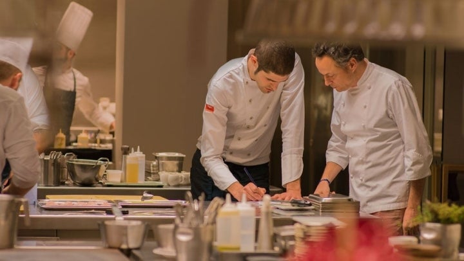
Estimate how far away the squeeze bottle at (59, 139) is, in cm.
1302.2
